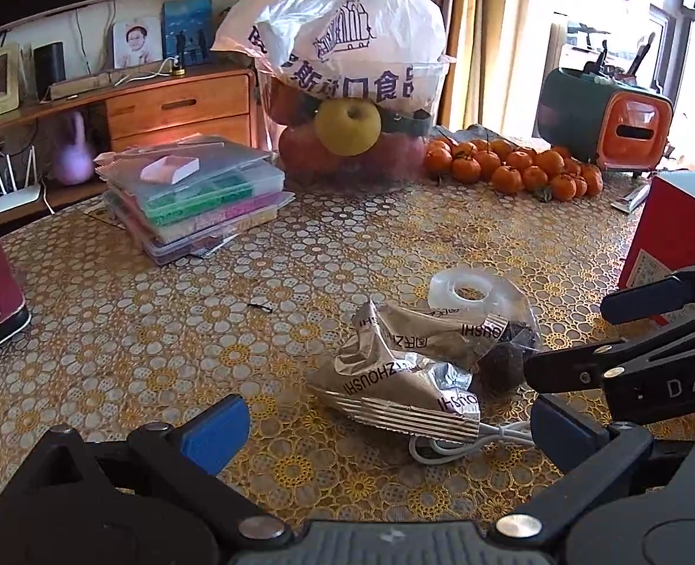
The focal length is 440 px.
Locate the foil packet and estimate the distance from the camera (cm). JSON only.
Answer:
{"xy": [395, 390], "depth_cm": 19.5}

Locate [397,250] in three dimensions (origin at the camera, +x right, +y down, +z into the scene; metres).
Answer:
(0.042, -0.027, 0.369)

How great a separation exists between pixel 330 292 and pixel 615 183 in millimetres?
493

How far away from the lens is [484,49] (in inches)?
55.25

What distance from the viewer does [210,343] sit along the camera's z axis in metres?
0.272

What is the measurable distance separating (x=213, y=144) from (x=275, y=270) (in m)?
0.176

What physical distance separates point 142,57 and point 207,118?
0.451 m

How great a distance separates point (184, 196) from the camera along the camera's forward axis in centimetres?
34.8

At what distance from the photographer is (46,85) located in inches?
47.83

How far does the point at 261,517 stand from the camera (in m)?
0.062

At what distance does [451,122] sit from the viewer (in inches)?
57.55

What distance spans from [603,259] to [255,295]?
0.318 metres

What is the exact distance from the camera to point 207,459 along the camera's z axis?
10.5 cm

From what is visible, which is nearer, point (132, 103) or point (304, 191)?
point (304, 191)

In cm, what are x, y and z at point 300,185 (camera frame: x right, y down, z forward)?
(-5.4, -10.8, 48.1)

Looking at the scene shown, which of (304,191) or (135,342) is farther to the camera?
(304,191)

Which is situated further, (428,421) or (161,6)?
(161,6)

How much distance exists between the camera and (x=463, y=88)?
1442mm
